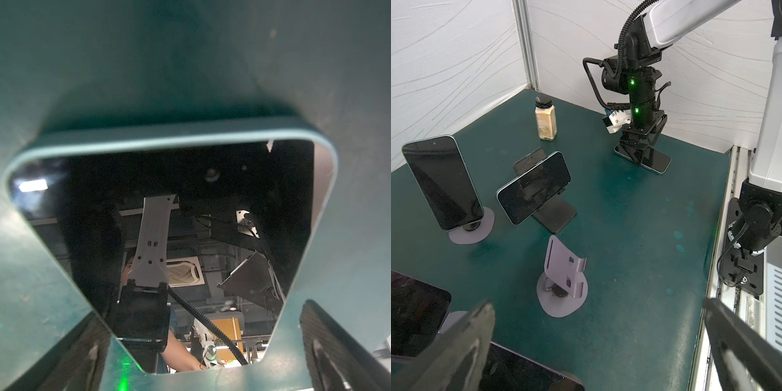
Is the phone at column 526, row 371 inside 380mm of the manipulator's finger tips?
Yes.
